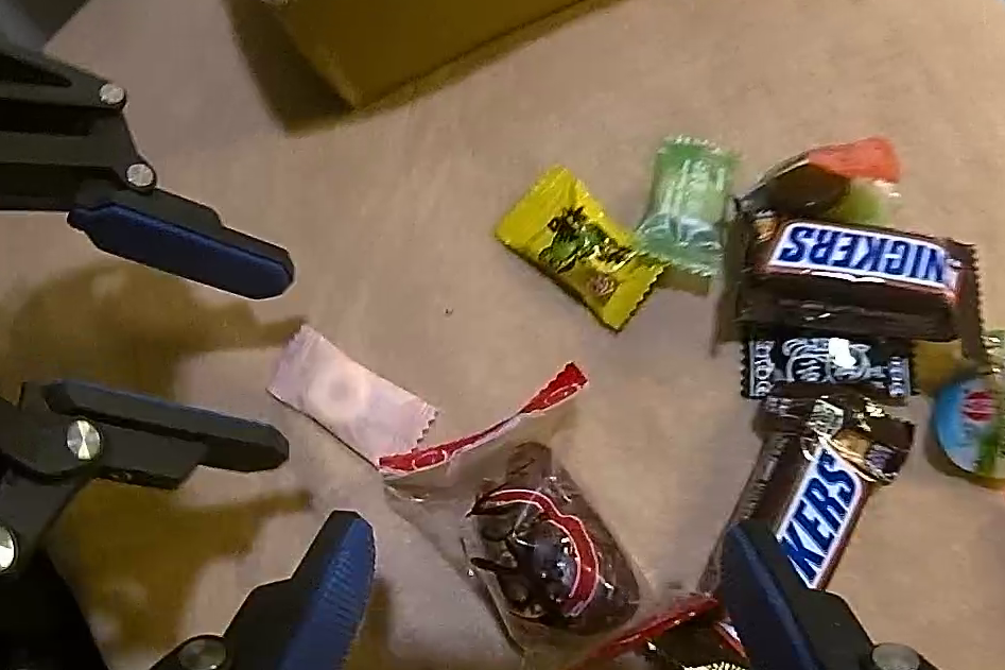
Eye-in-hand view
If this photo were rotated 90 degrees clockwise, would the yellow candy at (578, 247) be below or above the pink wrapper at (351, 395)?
below

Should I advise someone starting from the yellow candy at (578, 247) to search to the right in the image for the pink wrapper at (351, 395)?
no

